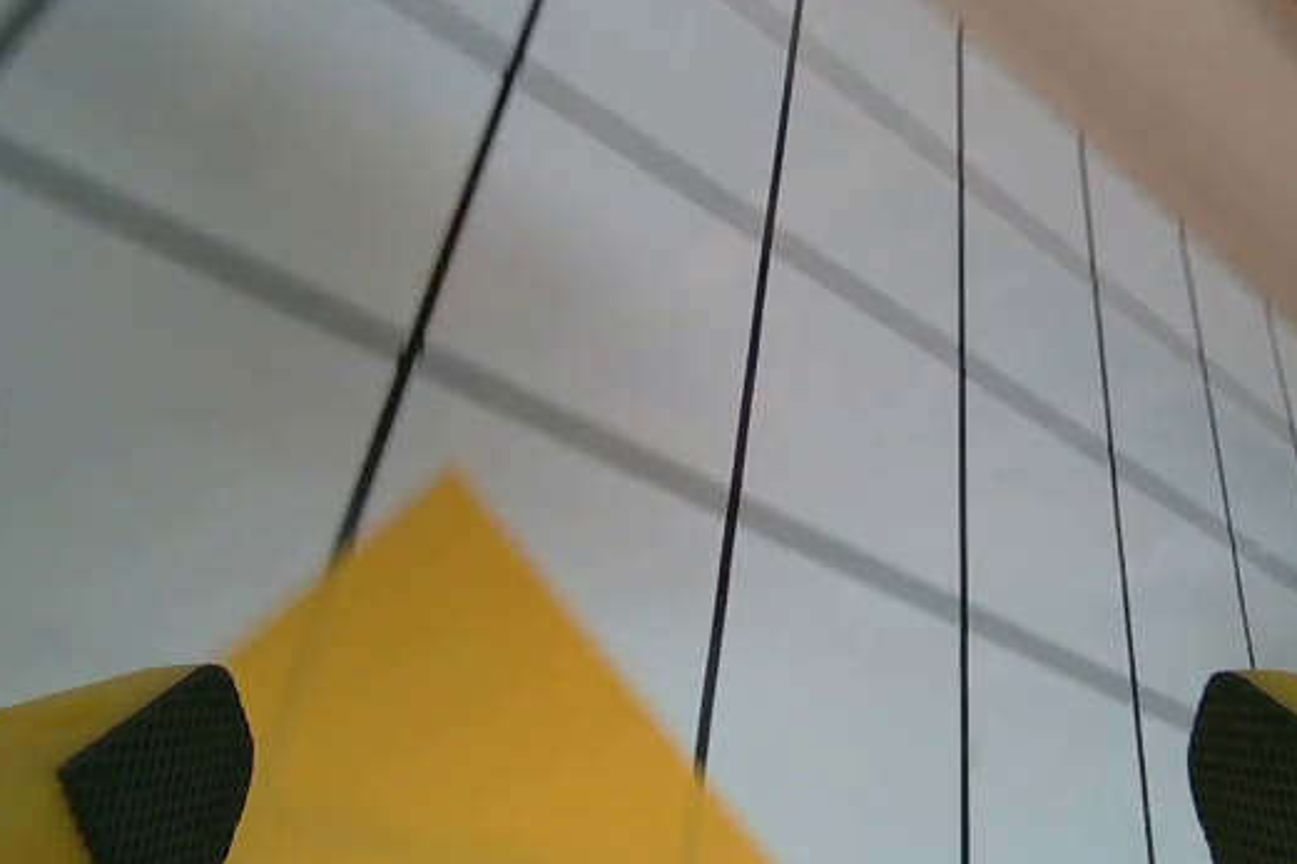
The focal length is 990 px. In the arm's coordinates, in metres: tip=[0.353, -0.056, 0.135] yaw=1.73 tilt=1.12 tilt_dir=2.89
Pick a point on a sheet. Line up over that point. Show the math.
Sheet: pixel (514, 748)
Where the gripper would land: (273, 801)
Offset right in the image ≈ 0.049 m
Offset up in the image ≈ 0.013 m
Image right, in the arm's axes = (cos(yaw), sin(yaw)) = (cos(1.73), sin(1.73)) = (-0.159, 0.987)
Image up, in the arm's axes = (-sin(yaw), cos(yaw)) = (-0.987, -0.159)
Move = offset right × image right + offset up × image up = 0.049 × (-0.159, 0.987) + 0.013 × (-0.987, -0.159) = (-0.021, 0.046) m
Goal = tip + move = (0.353, -0.056) + (-0.021, 0.046) = (0.332, -0.010) m
Length of the move = √((-0.021)² + 0.046²) = 0.051 m
Lined up before the move (within 0.02 m)? 0.051 ≥ 0.02, so no
